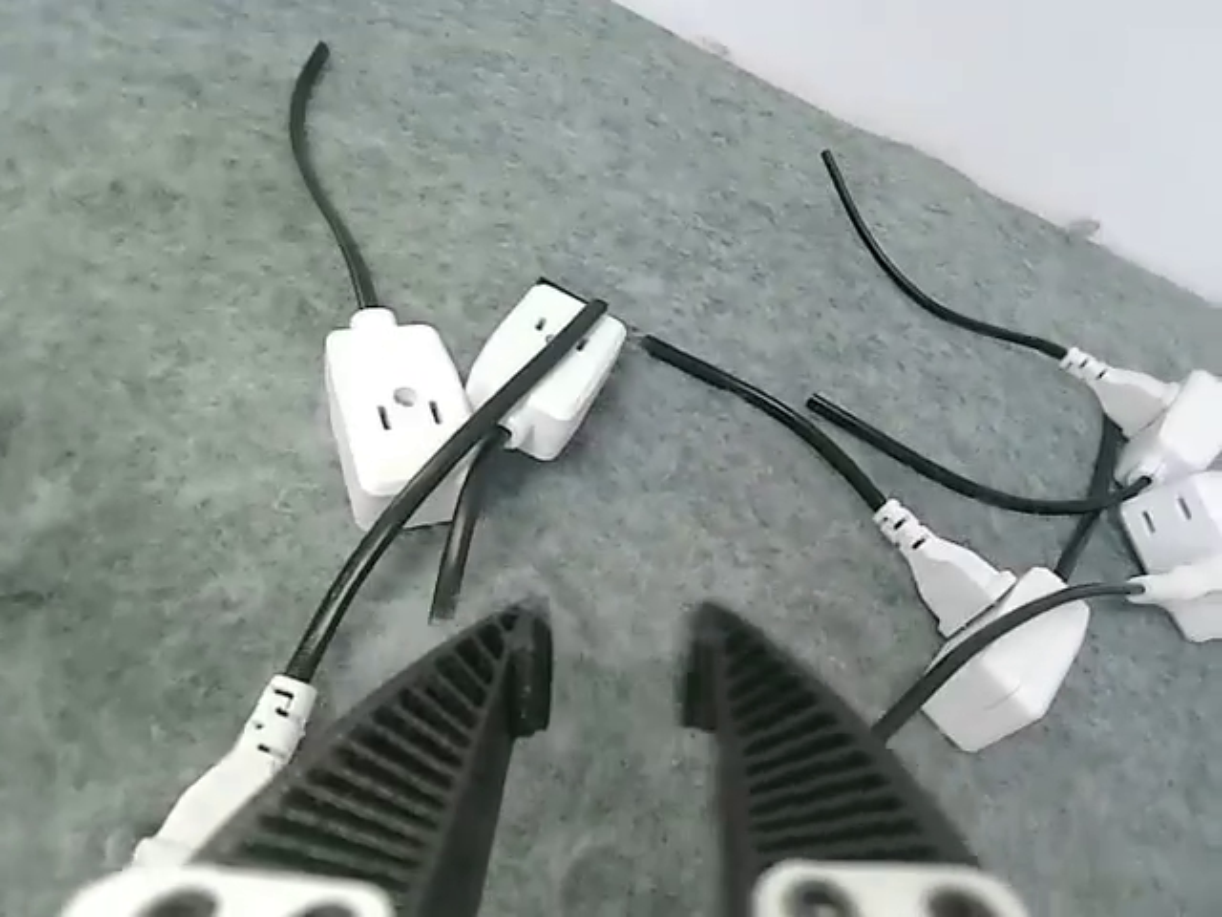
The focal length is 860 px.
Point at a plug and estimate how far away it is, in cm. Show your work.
Location: (396, 396)
Opposite edges: (331, 427), (464, 394)
Apparent size = sqrt((464 - 331)^2 + (427 - 394)^2) = 137 px
Physical size ≈ 3.2 cm
Distance from the camera = focal length * physical size / apparent size = 860 * 3.2 / 137 = 20.1 cm
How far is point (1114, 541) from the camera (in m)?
0.30
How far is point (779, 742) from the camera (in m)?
0.10
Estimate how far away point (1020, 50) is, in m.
0.37
